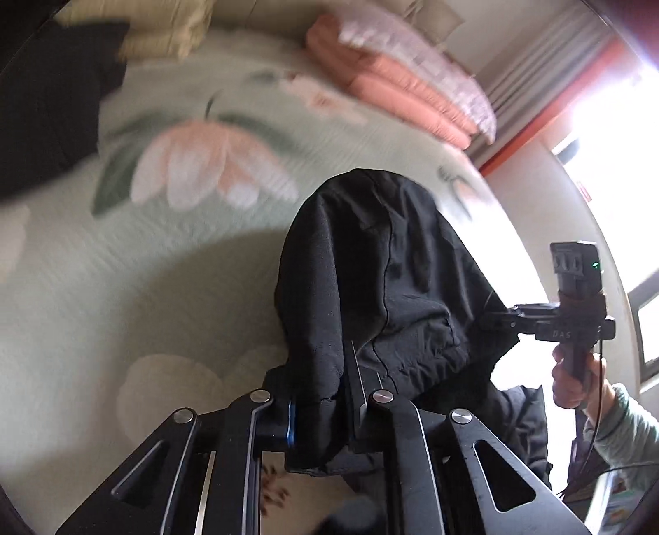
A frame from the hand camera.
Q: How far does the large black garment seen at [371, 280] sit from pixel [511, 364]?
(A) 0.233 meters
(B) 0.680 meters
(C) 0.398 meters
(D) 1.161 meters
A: C
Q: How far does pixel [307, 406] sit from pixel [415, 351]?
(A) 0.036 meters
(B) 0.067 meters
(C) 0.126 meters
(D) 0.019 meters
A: C
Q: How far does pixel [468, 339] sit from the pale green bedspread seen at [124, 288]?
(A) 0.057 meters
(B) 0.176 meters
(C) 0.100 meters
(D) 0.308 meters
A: D
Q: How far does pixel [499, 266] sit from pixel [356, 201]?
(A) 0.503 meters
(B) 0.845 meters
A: A
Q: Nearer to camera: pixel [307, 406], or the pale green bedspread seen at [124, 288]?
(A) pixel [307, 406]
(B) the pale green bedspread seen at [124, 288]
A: A
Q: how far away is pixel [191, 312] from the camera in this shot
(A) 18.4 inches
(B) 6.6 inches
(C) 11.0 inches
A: B
